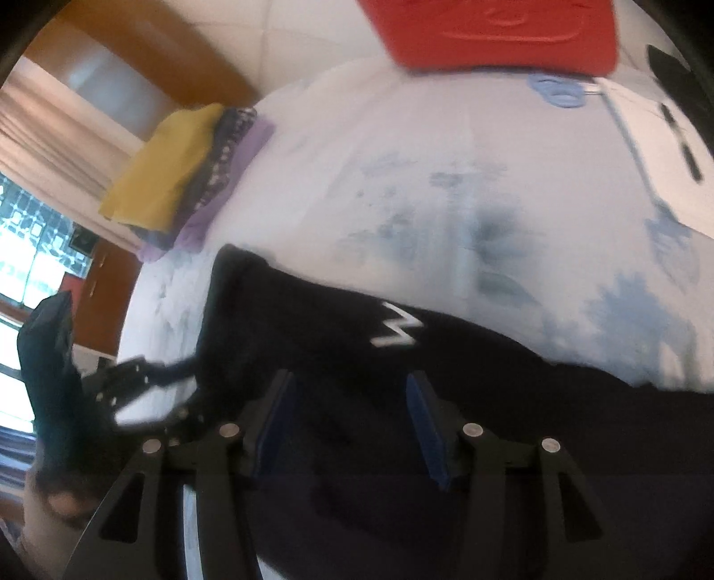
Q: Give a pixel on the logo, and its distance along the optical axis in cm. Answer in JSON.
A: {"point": [396, 333], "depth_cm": 15}
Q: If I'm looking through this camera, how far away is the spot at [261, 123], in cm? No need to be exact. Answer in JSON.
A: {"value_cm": 33}
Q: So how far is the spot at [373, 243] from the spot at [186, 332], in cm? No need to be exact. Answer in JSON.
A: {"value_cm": 23}
